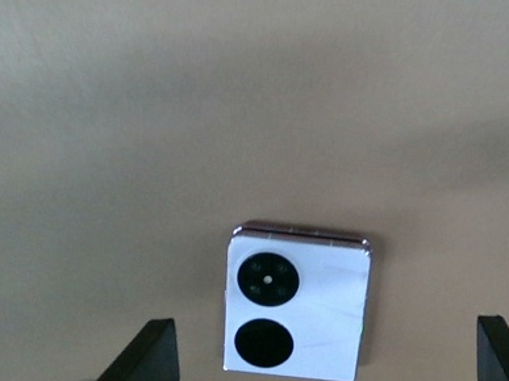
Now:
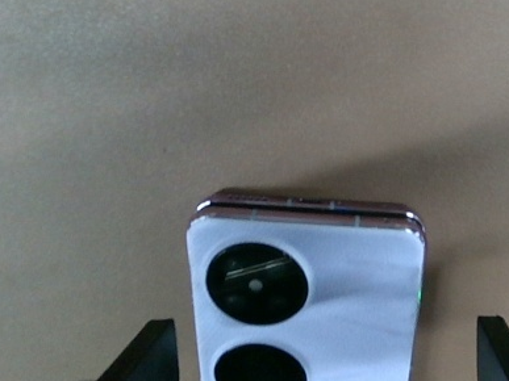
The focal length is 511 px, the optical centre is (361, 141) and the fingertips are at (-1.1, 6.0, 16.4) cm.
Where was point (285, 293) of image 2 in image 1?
[285, 286]
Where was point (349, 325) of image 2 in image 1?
[322, 308]
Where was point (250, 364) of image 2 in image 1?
[258, 333]
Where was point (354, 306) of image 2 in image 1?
[327, 296]
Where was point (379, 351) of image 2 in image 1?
[340, 327]
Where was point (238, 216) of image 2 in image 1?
[260, 236]
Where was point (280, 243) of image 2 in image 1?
[285, 254]
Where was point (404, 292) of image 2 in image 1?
[357, 288]
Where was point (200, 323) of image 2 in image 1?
[229, 304]
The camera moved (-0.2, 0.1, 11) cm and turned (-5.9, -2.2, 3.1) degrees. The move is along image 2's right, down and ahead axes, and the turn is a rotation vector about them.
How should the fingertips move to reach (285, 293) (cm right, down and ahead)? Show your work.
In image 1: (285, 286)
Lens distortion: small
Without the rotation = (285, 286) rotated by (5.9, 2.2, -3.1) degrees = (313, 233)
Parallax in y = 233 − 293 = -60 px
Pixels from centre = 233 − 141 = 92 px
Depth = (focal length × move down − pixels from centre × move ahead) / parallax = (511 × 0.1 − 92 × 11) / (-60) = (51.1 − 1012) / (-60) = -960.9 / (-60) = 16.0 cm
Right of the camera = (x − centre x) × depth / focal length = (285 − 361) × 16.0 / 511 = -2.4 cm
Down from the camera = (y − centre y) × depth / focal length = (293 − 141) × 16.0 / 511 = 4.8 cm
From the fingertips = (right, down, depth) − fingertips = (-2.4, 4.8, 16.0) − (-1.1, 6.0, 16.4) = (-1.3, -1.2, -0.4) cm
Between the fingers? maybe
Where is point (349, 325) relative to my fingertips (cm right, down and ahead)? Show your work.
In image 1: (322, 308)
Lens distortion: small
Without the rotation = (322, 308) rotated by (5.9, 2.2, -3.1) degrees = (350, 252)
Parallax in y = 252 − 325 = -73 px
Pixels from centre = 252 − 141 = 111 px
Depth = (focal length × move down − pixels from centre × move ahead) / parallax = (511 × 0.1 − 111 × 11) / (-73) = (51.1 − 1221) / (-73) = -1169.9 / (-73) = 16.0 cm
Right of the camera = (x − centre x) × depth / focal length = (349 − 361) × 16.0 / 511 = -0.4 cm
Down from the camera = (y − centre y) × depth / focal length = (325 − 141) × 16.0 / 511 = 5.8 cm
From the fingertips = (right, down, depth) − fingertips = (-0.4, 5.8, 16.0) − (-1.1, 6.0, 16.4) = (0.7, -0.2, -0.4) cm
Between the fingers? yes
